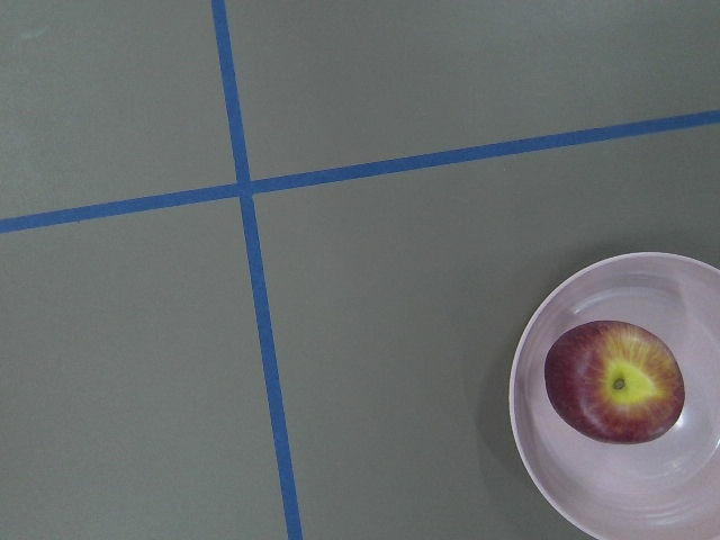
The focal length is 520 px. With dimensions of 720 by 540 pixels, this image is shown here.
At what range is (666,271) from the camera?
1.201 feet

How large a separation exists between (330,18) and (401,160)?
0.401 feet

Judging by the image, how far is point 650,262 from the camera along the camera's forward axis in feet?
1.189

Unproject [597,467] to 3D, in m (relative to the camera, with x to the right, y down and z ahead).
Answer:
(0.169, 0.139, 0.370)

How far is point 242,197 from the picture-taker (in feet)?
1.266

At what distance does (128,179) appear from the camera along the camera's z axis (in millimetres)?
386

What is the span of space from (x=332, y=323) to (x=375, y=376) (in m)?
0.049

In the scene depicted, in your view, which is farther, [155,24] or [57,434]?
[155,24]

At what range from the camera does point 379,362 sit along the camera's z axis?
377mm

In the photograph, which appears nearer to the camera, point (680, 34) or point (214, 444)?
point (214, 444)

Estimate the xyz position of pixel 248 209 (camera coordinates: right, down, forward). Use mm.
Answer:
(-83, -46, 385)

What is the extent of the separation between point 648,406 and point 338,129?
27.5 cm

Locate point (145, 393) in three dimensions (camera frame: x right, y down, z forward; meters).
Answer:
(-0.154, 0.087, 0.374)

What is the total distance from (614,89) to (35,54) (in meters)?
0.439

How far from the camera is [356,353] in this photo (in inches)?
14.87

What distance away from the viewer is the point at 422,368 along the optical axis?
377 mm

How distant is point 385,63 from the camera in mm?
394

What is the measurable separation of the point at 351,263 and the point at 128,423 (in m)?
0.196

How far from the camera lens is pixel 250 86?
1.287 ft

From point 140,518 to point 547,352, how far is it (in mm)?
311
